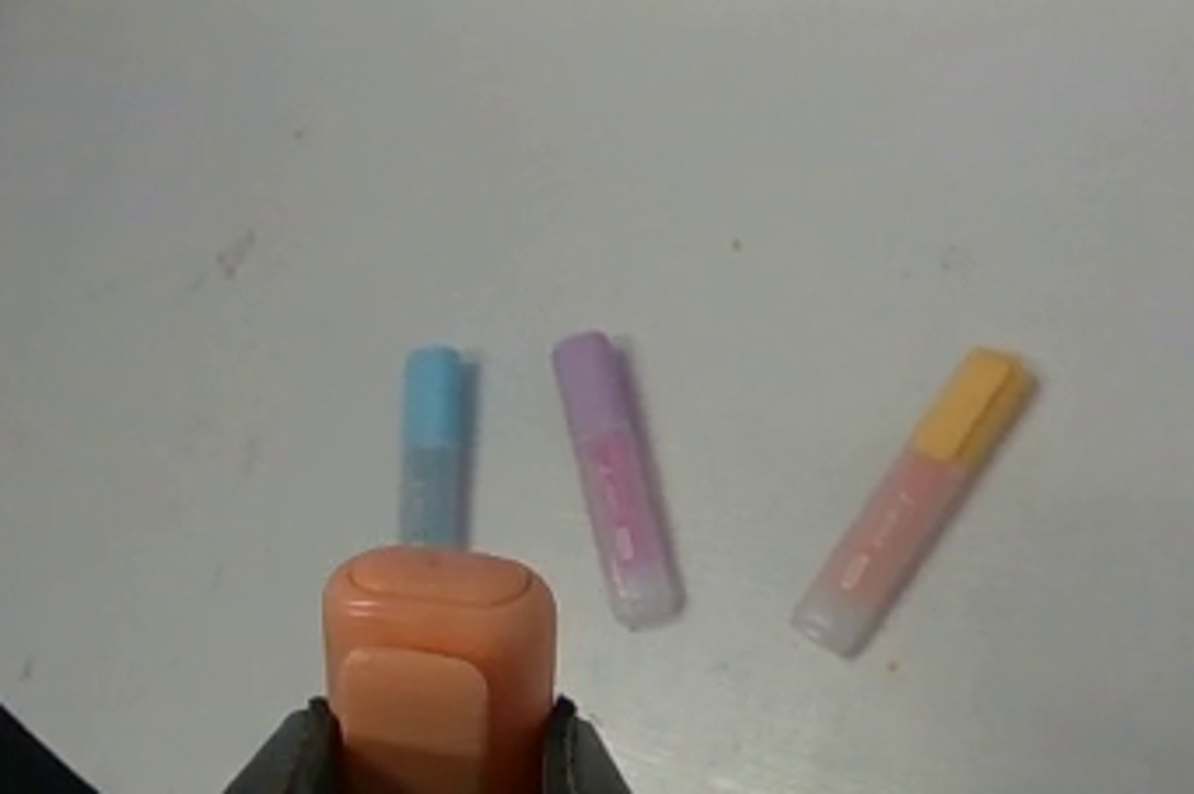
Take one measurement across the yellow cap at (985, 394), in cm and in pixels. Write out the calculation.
Physical size ≈ 4.3 cm
Endpoints: (939, 460), (1012, 357)
Apparent size = sqrt((1012 - 939)^2 + (460 - 357)^2) = 126 px
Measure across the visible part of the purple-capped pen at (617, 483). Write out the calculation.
Physical size ≈ 11.9 cm
Endpoints: (580, 333), (652, 625)
Apparent size = sqrt((652 - 580)^2 + (625 - 333)^2) = 301 px
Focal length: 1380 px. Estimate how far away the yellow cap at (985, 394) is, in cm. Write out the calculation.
Distance from the camera = focal length * physical size / apparent size = 1380 * 4.3 / 126 = 47.1 cm
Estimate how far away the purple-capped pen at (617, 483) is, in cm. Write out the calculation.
Distance from the camera = focal length * physical size / apparent size = 1380 * 11.9 / 301 = 54.6 cm
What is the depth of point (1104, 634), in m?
0.44
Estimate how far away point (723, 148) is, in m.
0.56
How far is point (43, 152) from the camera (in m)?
0.73
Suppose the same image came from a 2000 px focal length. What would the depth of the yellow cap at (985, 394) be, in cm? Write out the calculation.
Distance from the camera = focal length * physical size / apparent size = 2000 * 4.3 / 126 = 68.3 cm
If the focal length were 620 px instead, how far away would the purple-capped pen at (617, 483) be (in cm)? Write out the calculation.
Distance from the camera = focal length * physical size / apparent size = 620 * 11.9 / 301 = 24.5 cm
